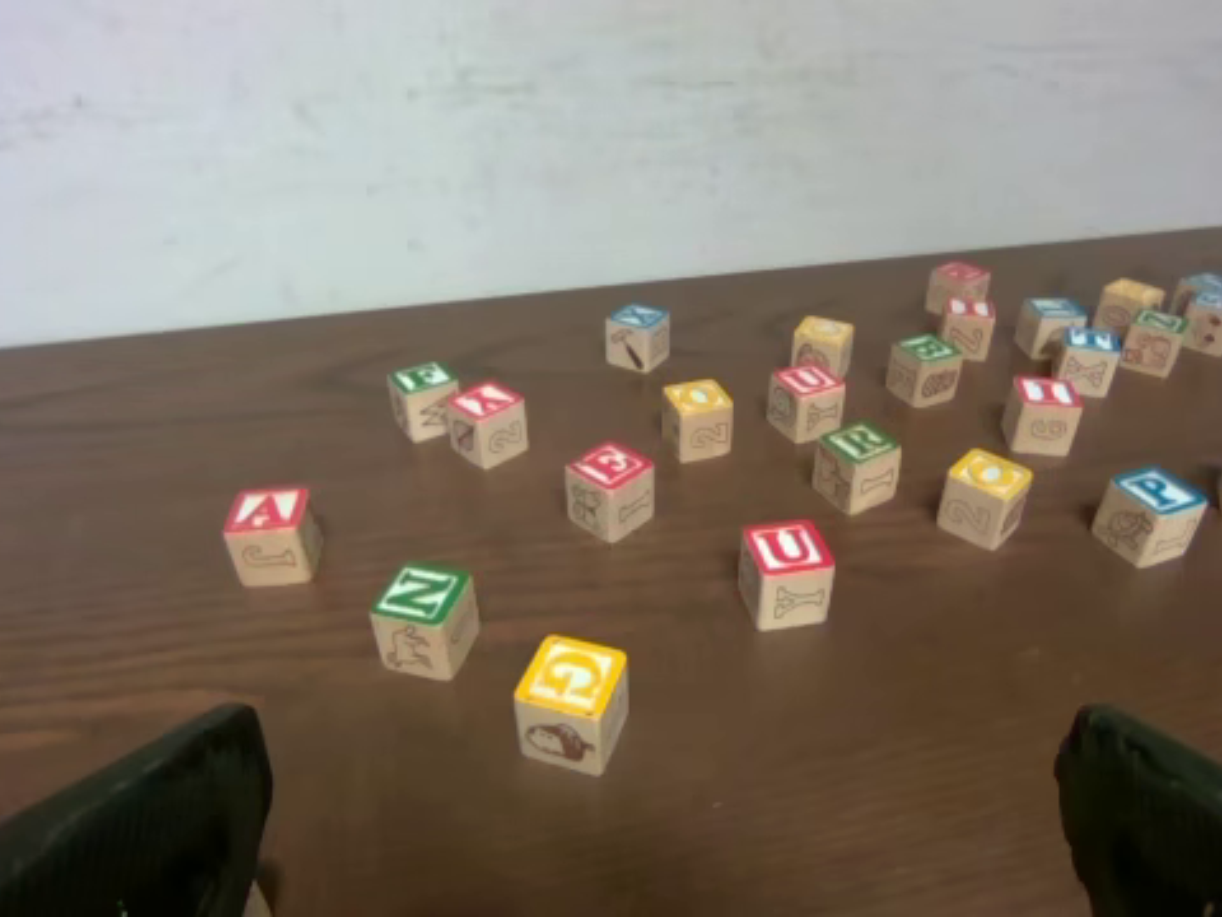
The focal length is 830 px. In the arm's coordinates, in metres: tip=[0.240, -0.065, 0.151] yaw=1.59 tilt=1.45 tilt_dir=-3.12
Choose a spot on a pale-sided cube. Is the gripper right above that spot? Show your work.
Pale-sided cube: at (576, 683)
Where the gripper would land: below the picture
Gap right in the picture ≈ -0.024 m
Gap up in the picture ≈ 0.124 m
Picture right, in the arm's axes = (cos(yaw), sin(yaw)) = (cos(1.59), sin(1.59)) = (-0.019, 1.000)
Picture up, in the arm's axes = (-sin(yaw), cos(yaw)) = (-1.000, -0.019)
Move = gap right · picture right + gap up · picture up = -0.024 · (-0.019, 1.000) + 0.124 · (-1.000, -0.019) = (-0.124, -0.026) m
New position = tip + move = (0.240, -0.065) + (-0.124, -0.026) = (0.116, -0.091) m
Length of the move = √((-0.124)² + (-0.026)²) = 0.127 m
Lined up (within 0.02 m)? 0.127 ≥ 0.02, so no
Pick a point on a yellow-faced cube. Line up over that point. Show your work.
Yellow-faced cube: at (989, 482)
Where the gripper would land: below the picture
Gap right in the picture ≈ 0.149 m
Gap up in the picture ≈ 0.239 m
Picture right, in the arm's axes = (cos(yaw), sin(yaw)) = (cos(1.59), sin(1.59)) = (-0.019, 1.000)
Picture up, in the arm's axes = (-sin(yaw), cos(yaw)) = (-1.000, -0.019)
Move = gap right · picture right + gap up · picture up = 0.149 · (-0.019, 1.000) + 0.239 · (-1.000, -0.019) = (-0.242, 0.144) m
New position = tip + move = (0.240, -0.065) + (-0.242, 0.144) = (-0.002, 0.079) m
Length of the move = √((-0.242)² + 0.144²) = 0.282 m
Already lined up (within 0.02 m)? 0.282 ≥ 0.02, so no
